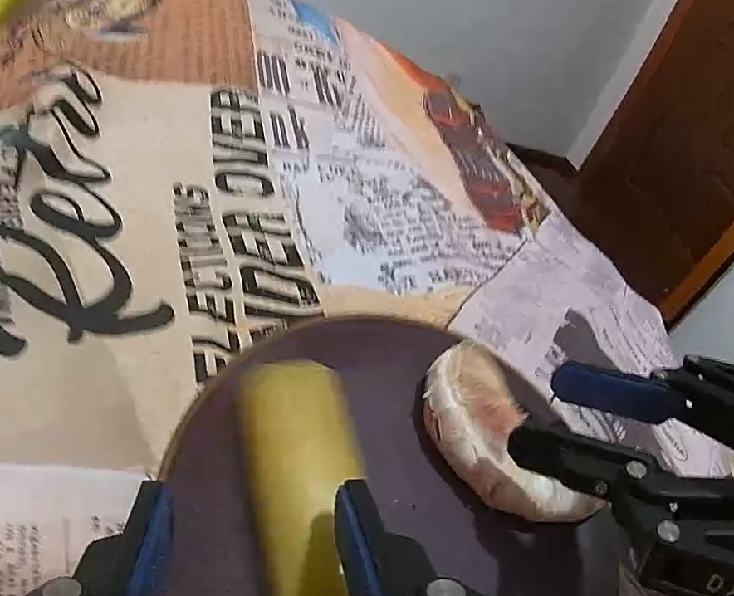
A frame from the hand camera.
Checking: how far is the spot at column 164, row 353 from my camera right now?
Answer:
about 18.9 cm
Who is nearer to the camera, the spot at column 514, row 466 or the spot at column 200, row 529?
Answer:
the spot at column 200, row 529
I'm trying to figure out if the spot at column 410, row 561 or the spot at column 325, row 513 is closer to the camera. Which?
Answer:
the spot at column 410, row 561
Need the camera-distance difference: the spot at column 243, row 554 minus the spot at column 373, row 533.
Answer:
about 4.7 cm
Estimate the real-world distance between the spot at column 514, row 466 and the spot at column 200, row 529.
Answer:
about 12.1 cm
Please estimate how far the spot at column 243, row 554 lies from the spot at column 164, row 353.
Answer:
about 8.7 cm
